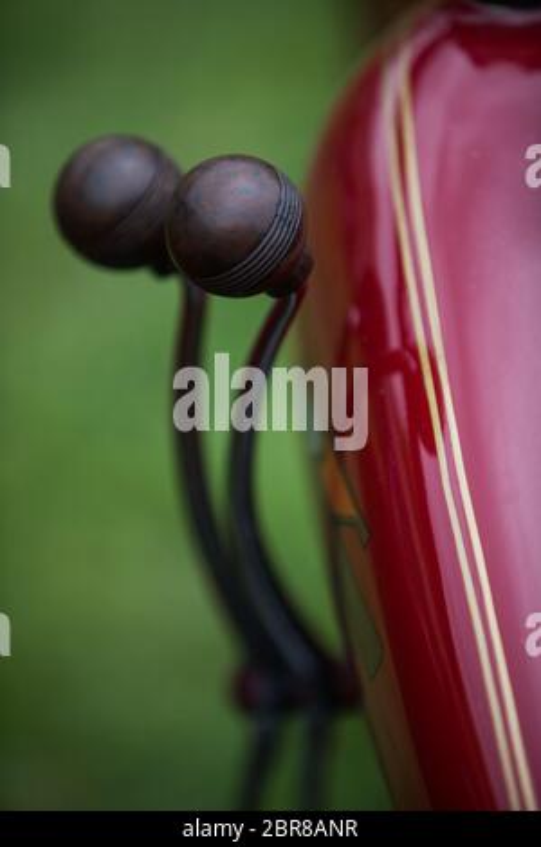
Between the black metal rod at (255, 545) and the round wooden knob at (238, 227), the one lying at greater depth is the black metal rod.
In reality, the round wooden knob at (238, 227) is 4 cm wide.
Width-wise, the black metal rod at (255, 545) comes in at 1 cm.
